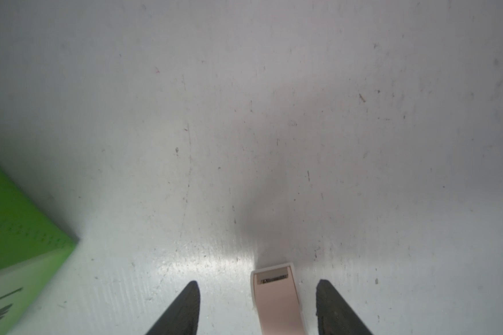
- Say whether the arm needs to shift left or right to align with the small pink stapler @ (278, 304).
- right
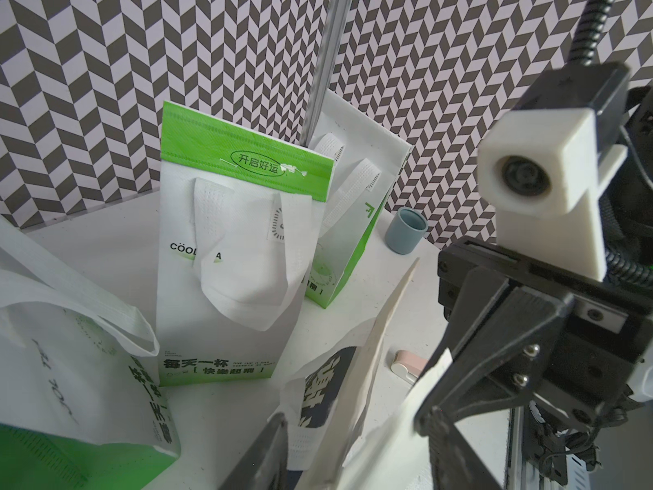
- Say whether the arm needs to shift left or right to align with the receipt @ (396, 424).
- right
